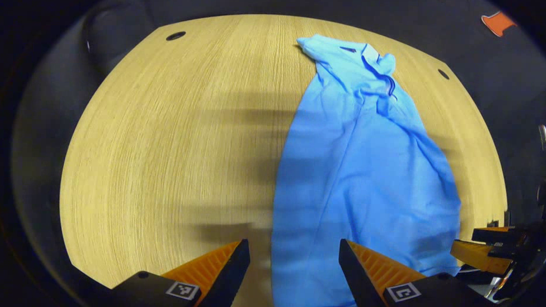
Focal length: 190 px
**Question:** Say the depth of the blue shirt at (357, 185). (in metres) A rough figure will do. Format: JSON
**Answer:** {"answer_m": 0.21}

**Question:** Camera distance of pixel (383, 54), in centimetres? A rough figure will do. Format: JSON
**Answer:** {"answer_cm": 37}

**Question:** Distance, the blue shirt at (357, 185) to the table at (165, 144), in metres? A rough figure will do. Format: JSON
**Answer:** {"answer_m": 0.26}

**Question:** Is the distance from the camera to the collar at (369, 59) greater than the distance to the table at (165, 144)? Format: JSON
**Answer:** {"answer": true}

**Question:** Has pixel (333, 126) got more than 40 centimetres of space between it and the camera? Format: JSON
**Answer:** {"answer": false}

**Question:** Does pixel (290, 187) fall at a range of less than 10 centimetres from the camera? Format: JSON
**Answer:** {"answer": false}

